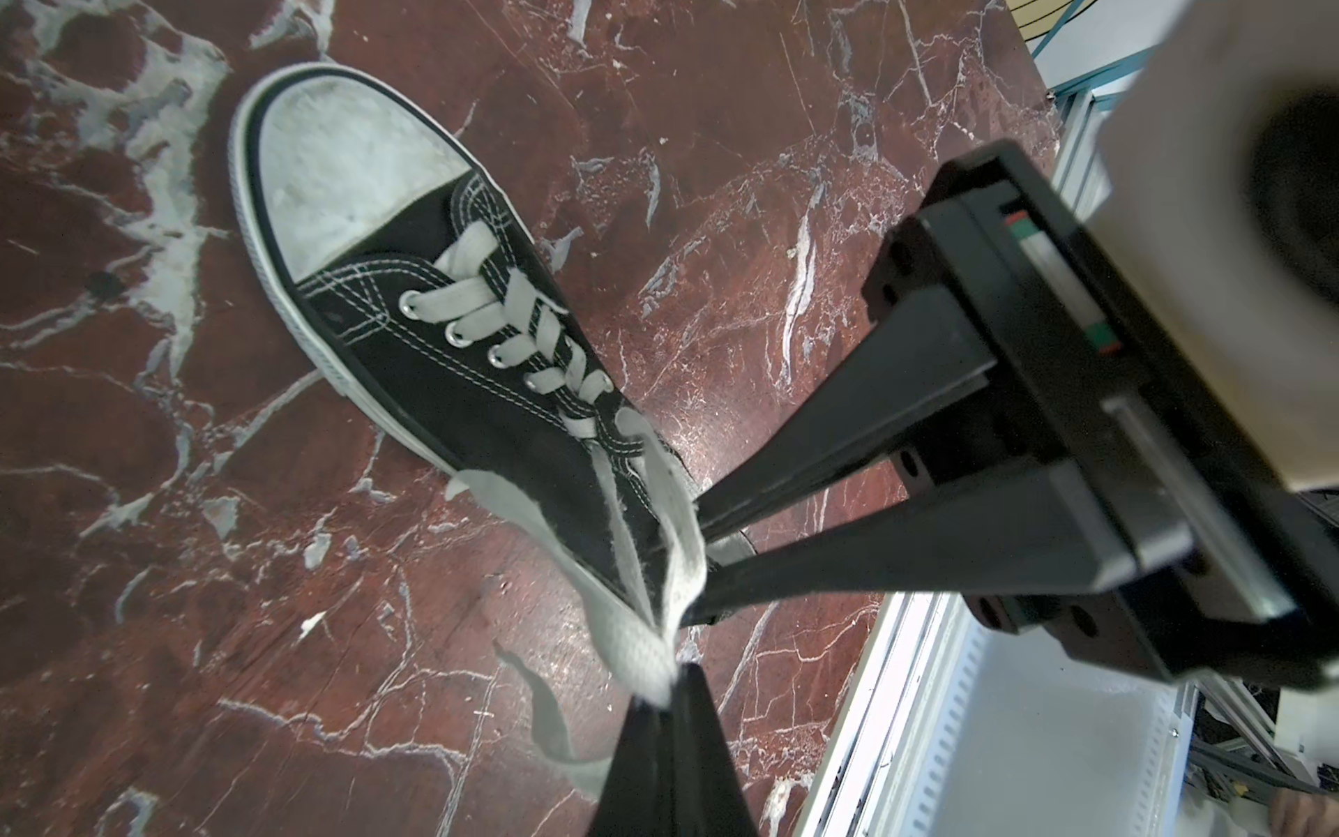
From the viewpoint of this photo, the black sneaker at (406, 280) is 16 centimeters away.
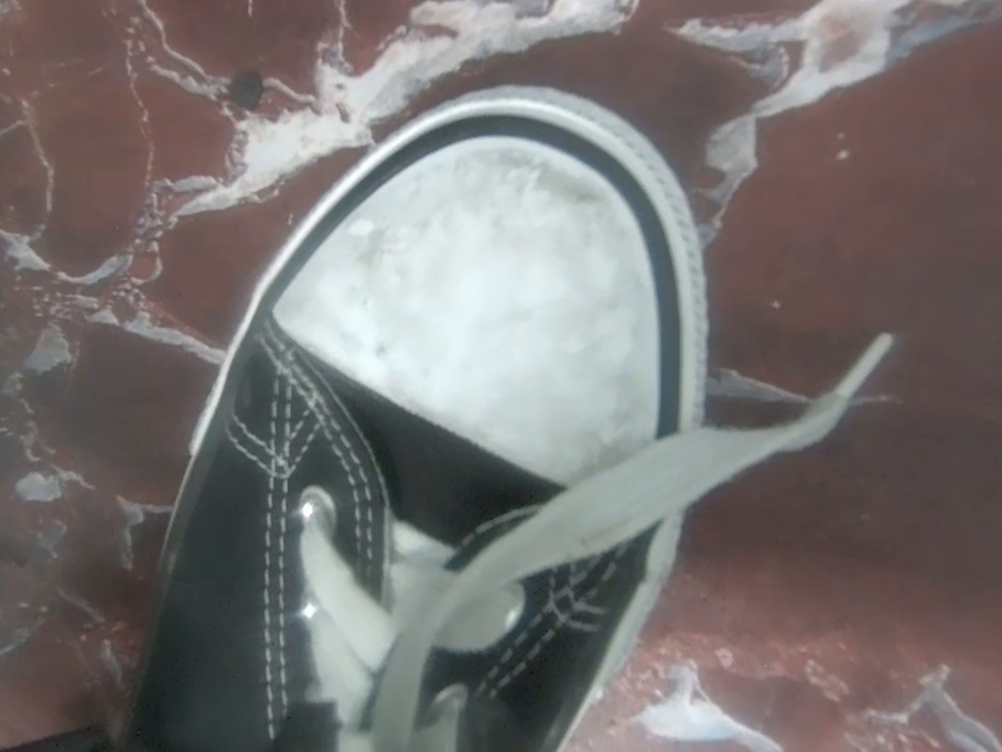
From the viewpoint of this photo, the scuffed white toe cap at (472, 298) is 12 centimeters away.
